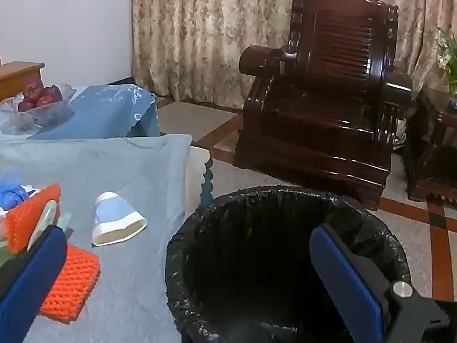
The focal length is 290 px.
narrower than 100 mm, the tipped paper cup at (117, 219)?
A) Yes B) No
A)
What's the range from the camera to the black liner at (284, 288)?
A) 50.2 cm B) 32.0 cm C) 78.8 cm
A)
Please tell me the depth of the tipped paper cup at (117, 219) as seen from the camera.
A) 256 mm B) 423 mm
B)
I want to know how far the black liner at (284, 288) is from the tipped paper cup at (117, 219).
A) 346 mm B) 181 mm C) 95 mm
A)
